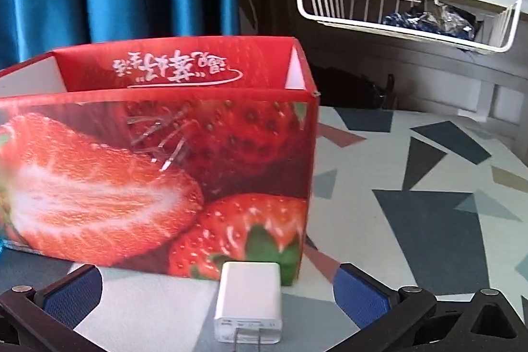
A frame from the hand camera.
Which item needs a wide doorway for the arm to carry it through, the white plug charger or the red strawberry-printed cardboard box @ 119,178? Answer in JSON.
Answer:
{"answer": "the red strawberry-printed cardboard box"}
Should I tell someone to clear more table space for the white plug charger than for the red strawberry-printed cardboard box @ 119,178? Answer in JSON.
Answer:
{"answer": "no"}
